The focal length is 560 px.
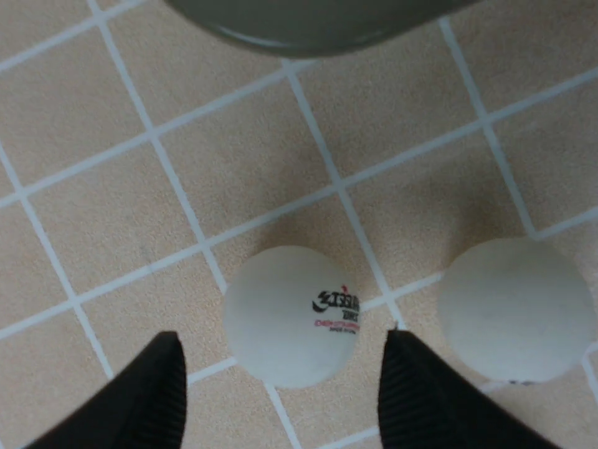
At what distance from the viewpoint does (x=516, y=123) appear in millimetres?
178

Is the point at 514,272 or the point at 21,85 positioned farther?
the point at 21,85

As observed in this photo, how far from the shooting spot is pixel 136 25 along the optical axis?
178mm

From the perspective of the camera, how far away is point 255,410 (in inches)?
7.50

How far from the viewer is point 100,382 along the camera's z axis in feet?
0.63

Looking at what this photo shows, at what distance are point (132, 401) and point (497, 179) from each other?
0.446 ft

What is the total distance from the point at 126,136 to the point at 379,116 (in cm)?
8.2

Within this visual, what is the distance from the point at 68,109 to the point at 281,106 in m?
0.07

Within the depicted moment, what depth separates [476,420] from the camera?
0.08 metres

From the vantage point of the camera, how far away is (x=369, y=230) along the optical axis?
183 millimetres

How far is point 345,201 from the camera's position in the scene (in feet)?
0.60

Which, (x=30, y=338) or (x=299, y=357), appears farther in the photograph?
(x=30, y=338)

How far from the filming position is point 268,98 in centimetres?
17.9

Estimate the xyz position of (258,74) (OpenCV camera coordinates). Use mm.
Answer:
(-13, -47, 179)

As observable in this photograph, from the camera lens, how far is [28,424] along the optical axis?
19.4 centimetres

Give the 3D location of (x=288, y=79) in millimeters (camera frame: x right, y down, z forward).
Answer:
(-3, -46, 179)

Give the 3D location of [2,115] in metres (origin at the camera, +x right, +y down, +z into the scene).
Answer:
(-0.098, -0.036, 0.182)

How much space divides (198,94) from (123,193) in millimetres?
41

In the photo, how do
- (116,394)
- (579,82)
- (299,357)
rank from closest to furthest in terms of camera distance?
(116,394)
(299,357)
(579,82)

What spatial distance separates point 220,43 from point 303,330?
9.4cm

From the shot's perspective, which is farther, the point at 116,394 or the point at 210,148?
the point at 210,148

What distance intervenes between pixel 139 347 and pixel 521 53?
15.4 centimetres

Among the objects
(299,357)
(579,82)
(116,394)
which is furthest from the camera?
(579,82)
